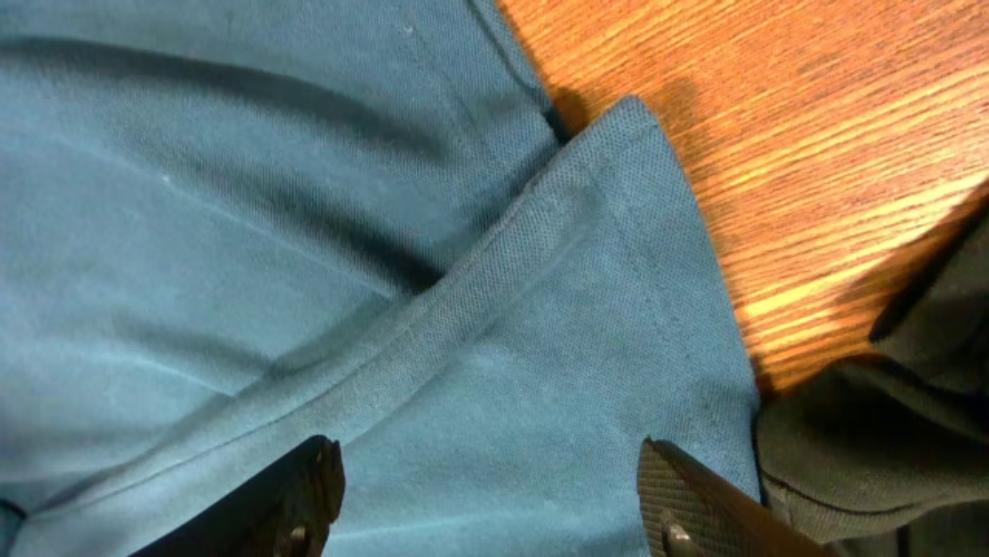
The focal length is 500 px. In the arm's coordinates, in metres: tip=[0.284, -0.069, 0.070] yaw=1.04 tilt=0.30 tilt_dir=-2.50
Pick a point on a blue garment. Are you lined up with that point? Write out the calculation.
Blue garment: at (320, 249)
Where the gripper would land: (558, 310)
Gap right in the image ≈ -0.090 m
Gap up in the image ≈ 0.015 m
Image right, in the arm's axes = (cos(yaw), sin(yaw)) = (cos(1.04), sin(1.04)) = (0.506, 0.862)
Image up, in the arm's axes = (-sin(yaw), cos(yaw)) = (-0.862, 0.506)
Move = gap right × image right + gap up × image up = -0.090 × (0.506, 0.862) + 0.015 × (-0.862, 0.506) = (-0.058, -0.070) m
New position = tip + move = (0.284, -0.069) + (-0.058, -0.070) = (0.226, -0.139) m
Length of the move = √((-0.058)² + (-0.070)²) = 0.091 m
Lined up (within 0.02 m)? 0.091 ≥ 0.02, so no
